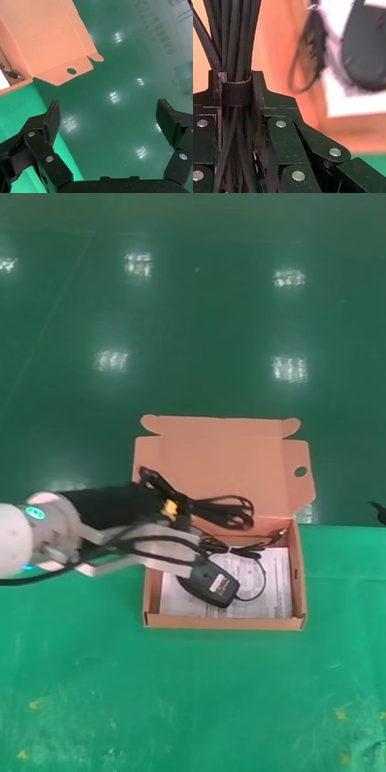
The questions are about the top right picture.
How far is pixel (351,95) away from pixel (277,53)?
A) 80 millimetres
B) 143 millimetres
A) 80 millimetres
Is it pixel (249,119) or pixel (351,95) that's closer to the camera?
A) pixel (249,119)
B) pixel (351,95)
A) pixel (249,119)
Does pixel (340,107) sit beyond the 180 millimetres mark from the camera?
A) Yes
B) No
A) Yes
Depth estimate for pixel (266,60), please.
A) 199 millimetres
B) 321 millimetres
B) 321 millimetres
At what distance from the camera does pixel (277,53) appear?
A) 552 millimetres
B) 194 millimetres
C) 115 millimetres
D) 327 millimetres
D) 327 millimetres
